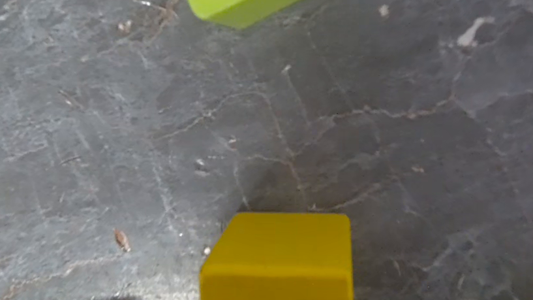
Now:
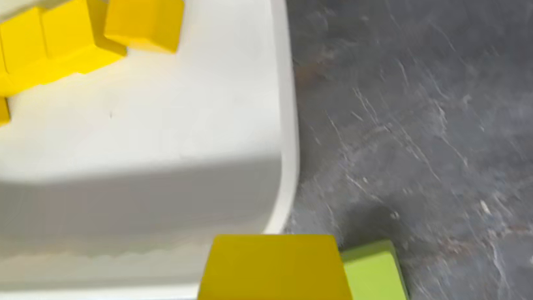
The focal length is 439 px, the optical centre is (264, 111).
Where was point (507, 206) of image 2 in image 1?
out of view
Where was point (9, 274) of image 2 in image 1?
out of view
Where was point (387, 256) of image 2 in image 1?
out of view
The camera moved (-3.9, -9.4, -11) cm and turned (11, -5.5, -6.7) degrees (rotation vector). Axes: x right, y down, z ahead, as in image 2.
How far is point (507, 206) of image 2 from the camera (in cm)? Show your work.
Same point in image 1: out of view, so can't triangulate
Depth ~ 20.6 cm
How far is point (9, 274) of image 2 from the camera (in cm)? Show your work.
Same point in image 1: out of view, so can't triangulate
Depth ~ 22.9 cm
